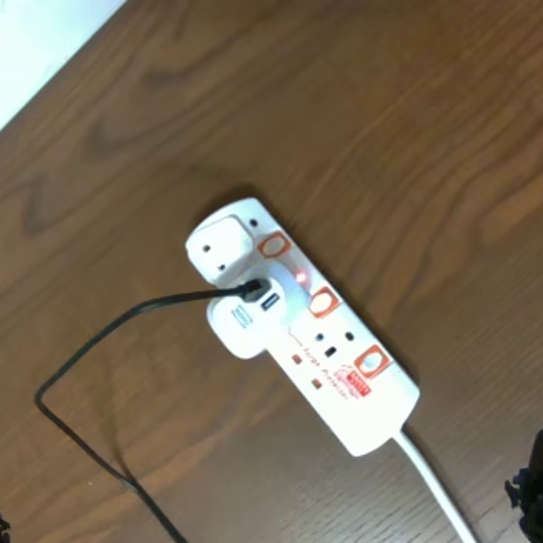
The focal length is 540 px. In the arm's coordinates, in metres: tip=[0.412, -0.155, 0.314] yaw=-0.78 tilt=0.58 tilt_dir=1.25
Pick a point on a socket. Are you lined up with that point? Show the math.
Socket: at (303, 325)
Where the gripper would land: (356, 382)
Gap right in the image ≈ -0.037 m
Gap up in the image ≈ 0.040 m
Image right, in the arm's axes = (cos(yaw), sin(yaw)) = (cos(-0.78), sin(-0.78)) = (0.711, -0.703)
Image up, in the arm's axes = (-sin(yaw), cos(yaw)) = (0.703, 0.711)
Move = gap right · image right + gap up · image up = -0.037 · (0.711, -0.703) + 0.040 · (0.703, 0.711) = (0.002, 0.054) m
New position = tip + move = (0.412, -0.155) + (0.002, 0.054) = (0.414, -0.101) m
Length of the move = √(0.002² + 0.054²) = 0.054 m
Lined up (within 0.02 m)? 0.054 ≥ 0.02, so no
